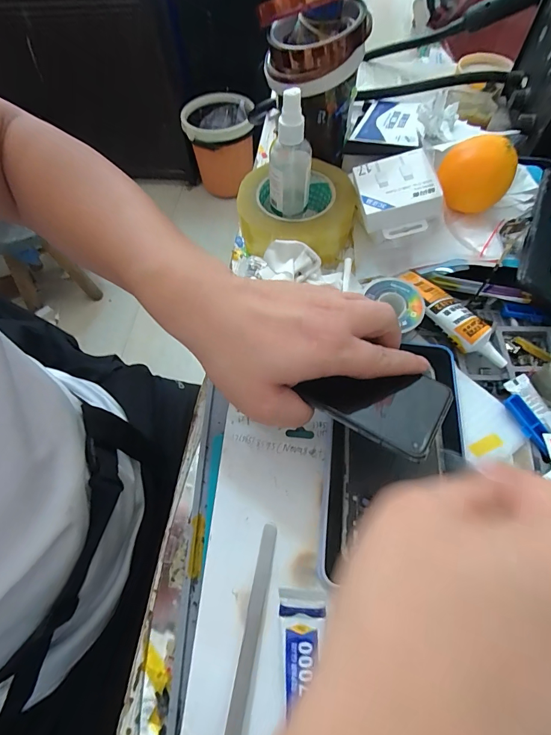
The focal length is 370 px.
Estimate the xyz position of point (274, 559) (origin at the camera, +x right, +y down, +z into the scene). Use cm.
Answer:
(-0.1, 12.9, 25.3)

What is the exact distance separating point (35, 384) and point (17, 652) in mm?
231

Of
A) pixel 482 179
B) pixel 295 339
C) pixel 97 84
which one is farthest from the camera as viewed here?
pixel 97 84

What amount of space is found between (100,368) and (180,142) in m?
1.112

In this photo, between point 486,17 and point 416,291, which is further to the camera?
point 486,17

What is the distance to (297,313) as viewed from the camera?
222 millimetres

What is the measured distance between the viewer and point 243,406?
0.748ft

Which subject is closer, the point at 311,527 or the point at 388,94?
the point at 311,527

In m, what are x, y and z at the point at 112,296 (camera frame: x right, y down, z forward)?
(-0.573, -0.250, 1.298)

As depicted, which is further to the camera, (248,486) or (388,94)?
(388,94)

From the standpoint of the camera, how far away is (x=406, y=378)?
259 mm

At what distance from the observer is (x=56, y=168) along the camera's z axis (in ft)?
0.840

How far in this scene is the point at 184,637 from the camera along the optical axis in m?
0.242

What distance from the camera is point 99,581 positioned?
38.3cm

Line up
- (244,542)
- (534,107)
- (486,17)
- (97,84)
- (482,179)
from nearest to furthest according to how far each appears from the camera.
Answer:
(244,542), (482,179), (534,107), (486,17), (97,84)

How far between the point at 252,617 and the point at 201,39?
1500 mm

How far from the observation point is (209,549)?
0.255 meters

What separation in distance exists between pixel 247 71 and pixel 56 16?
586mm

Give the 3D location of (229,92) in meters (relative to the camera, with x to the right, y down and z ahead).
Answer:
(-0.160, -0.955, 1.270)

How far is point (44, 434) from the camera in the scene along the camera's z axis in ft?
1.073

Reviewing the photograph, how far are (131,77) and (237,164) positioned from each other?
0.427 meters

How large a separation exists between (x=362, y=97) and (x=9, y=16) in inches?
50.59

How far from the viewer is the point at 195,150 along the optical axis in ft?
4.274
